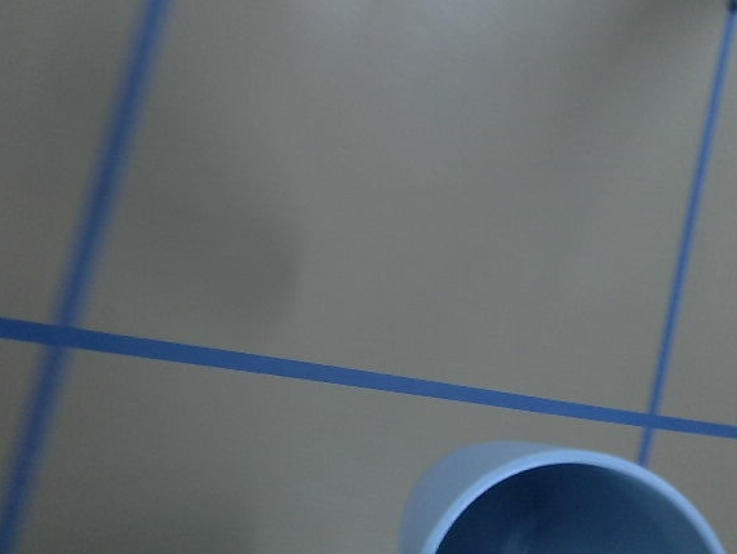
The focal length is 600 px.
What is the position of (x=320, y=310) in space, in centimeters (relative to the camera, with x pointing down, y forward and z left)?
(1.9, 34.7, 2.8)

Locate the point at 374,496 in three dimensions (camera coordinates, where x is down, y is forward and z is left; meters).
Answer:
(0.134, 0.367, -0.004)

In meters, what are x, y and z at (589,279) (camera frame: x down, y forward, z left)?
(0.002, 0.414, -0.152)

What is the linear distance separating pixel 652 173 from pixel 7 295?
410 mm

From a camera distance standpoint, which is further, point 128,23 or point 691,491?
point 691,491

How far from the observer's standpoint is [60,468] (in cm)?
30.3

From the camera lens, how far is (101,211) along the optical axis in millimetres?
302

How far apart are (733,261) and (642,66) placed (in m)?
0.168

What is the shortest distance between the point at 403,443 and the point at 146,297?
0.575 feet

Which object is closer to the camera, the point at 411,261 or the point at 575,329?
the point at 411,261

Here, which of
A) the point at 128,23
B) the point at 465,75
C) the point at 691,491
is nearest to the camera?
the point at 128,23

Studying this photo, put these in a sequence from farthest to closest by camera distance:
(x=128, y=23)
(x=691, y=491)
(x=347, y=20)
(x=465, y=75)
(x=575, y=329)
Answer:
(x=691, y=491)
(x=575, y=329)
(x=465, y=75)
(x=347, y=20)
(x=128, y=23)

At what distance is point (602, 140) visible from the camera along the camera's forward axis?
41.1 cm

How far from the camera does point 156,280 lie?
0.314m

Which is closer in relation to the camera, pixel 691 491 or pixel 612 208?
pixel 612 208

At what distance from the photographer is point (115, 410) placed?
1.018 ft

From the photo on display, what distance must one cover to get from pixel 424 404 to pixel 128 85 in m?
0.246

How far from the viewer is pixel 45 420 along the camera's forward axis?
299 mm

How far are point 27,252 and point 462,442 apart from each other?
273 millimetres

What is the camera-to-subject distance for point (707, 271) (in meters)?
0.454

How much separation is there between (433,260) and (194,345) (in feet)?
0.490

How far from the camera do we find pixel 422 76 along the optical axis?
360 mm

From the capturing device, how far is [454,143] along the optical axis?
0.371 m
